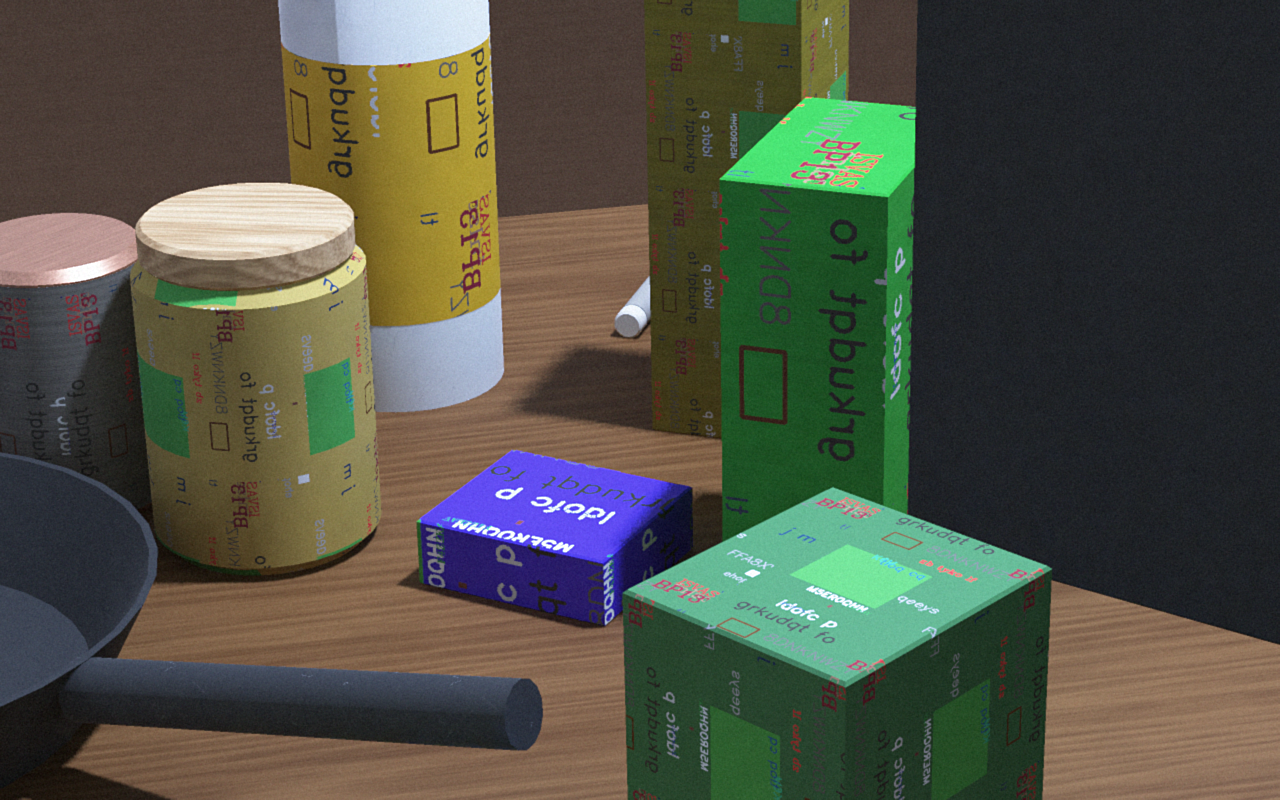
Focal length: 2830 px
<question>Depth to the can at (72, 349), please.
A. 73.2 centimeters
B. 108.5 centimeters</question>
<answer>B</answer>
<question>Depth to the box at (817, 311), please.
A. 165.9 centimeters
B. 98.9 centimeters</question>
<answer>B</answer>
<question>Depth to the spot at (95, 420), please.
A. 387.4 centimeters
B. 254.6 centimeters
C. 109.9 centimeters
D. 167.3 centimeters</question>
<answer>C</answer>
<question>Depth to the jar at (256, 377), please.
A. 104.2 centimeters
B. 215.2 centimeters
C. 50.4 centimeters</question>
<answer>A</answer>
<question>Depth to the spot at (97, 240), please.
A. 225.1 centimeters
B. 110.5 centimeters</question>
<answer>B</answer>
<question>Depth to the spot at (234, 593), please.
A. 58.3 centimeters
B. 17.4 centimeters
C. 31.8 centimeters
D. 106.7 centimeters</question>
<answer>D</answer>
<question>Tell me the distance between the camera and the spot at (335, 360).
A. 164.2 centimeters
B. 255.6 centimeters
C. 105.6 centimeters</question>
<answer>C</answer>
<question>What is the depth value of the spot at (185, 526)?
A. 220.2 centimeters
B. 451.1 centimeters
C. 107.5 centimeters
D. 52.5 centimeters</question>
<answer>C</answer>
